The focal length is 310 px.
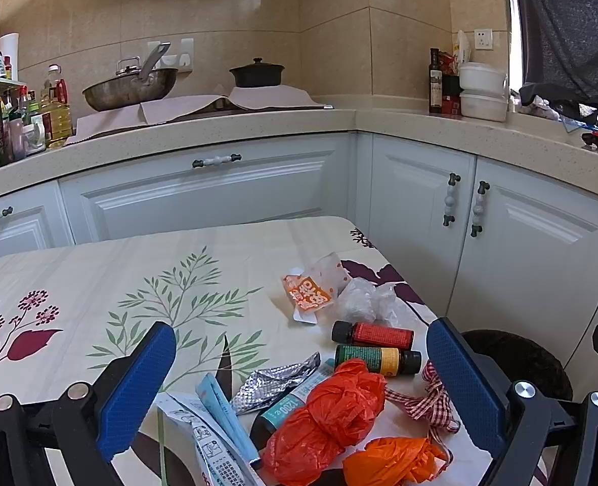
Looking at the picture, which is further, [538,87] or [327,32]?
[327,32]

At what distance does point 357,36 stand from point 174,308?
1.01m

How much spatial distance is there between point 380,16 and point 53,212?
1.11m

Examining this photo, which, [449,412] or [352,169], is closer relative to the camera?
[449,412]

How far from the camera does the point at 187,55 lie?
96.8cm

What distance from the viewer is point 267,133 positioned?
73.1 centimetres

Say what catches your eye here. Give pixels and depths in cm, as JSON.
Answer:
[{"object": "trash", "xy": [326, 420], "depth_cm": 16.3}, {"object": "table", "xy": [43, 283], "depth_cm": 36.2}]

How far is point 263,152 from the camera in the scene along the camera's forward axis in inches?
29.96

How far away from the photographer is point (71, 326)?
0.28 m

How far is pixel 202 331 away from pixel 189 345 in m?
0.02

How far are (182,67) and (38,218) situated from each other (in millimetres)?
788

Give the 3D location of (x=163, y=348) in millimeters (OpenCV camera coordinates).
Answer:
(-49, 39, 102)

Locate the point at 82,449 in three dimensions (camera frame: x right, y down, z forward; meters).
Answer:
(-0.048, 0.046, 0.044)

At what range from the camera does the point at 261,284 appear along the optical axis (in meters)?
0.37

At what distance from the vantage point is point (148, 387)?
0.09 m

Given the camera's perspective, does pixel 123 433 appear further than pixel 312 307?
No

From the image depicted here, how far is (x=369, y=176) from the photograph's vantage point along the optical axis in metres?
0.88

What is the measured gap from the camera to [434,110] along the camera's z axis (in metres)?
0.93
